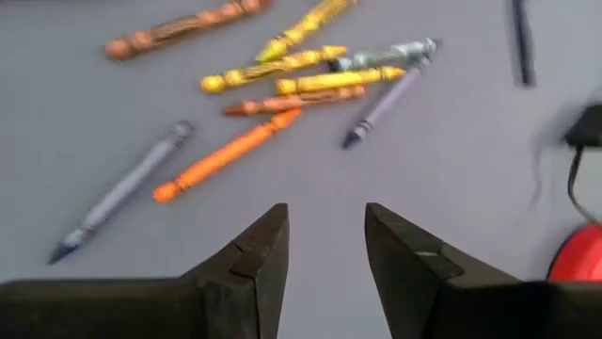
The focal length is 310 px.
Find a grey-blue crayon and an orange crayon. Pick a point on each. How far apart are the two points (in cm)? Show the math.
Grey-blue crayon: at (115, 198), depth ≈ 15.4 cm
Orange crayon: at (226, 154), depth ≈ 16.7 cm
Gap in the image plane ≈ 5.8 cm
Depth gap = 16.7 - 15.4 = 1.3 cm
Straight-line distance = √(gap in the image plane² + depth gap²) = √(5.8² + 1.3²) = 5.9 cm
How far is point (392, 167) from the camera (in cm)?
21.6
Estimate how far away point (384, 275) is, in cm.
9.0
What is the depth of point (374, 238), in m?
0.096
